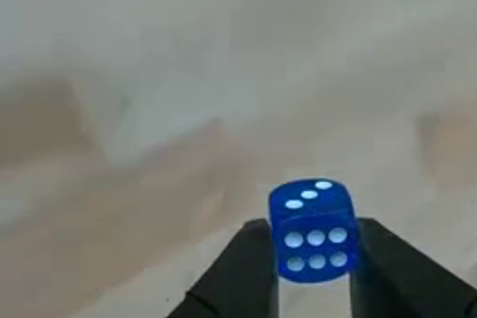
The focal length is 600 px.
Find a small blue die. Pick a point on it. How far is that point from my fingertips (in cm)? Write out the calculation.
Where the fingertips would meet: at (317, 242), depth: about 11.0 cm
Small blue die: at (312, 228), depth: about 9.9 cm
Ahead = object depth - fingertip depth = 9.9 - 11.0 = -1.1 cm
Right of the fingertips: about -0.2 cm
Down from the fingertips: about -0.4 cm
Distance = sqrt(ahead^2 + right^2 + down^2) = sqrt((-1.1)^2 + (-0.2)^2 + (-0.4)^2) = 1.2 cm
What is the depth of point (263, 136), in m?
0.254
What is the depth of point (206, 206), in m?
0.245
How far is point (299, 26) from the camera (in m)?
0.256
